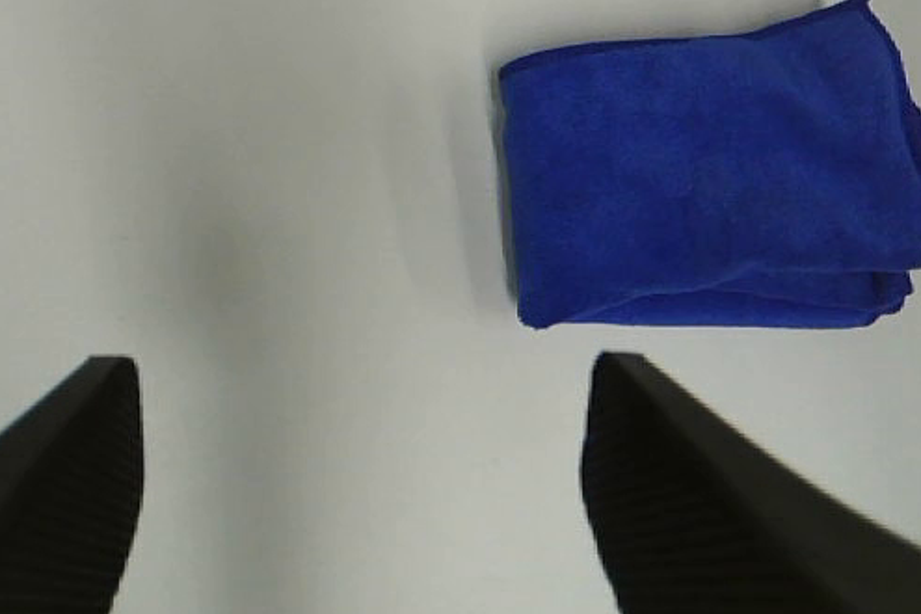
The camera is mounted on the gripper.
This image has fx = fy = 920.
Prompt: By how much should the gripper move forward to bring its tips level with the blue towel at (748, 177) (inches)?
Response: 9.4 in

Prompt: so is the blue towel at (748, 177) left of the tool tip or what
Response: no

